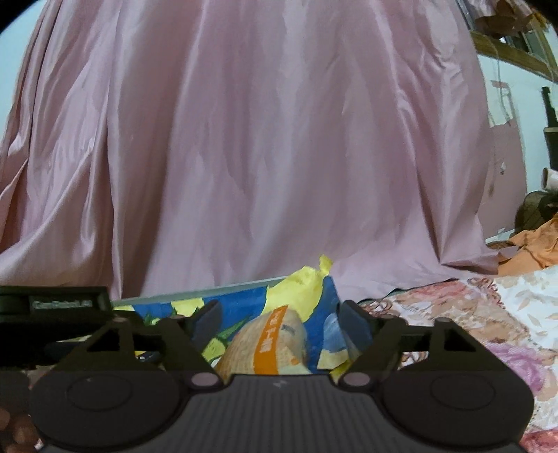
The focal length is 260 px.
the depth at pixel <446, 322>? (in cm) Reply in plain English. Depth: 7.9 cm.
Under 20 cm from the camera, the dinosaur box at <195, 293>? No.
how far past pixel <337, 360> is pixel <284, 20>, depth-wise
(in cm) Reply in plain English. About 11.8 cm.
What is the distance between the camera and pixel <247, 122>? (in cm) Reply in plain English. It's roughly 37.7 cm from the lens.
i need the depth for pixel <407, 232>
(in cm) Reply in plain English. I'd say 47.7 cm.
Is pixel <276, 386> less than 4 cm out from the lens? No.
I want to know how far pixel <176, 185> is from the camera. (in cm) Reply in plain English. Pixel <176, 185> sits about 43.0 cm away.
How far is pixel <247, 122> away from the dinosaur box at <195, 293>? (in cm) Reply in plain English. Around 27.6 cm.
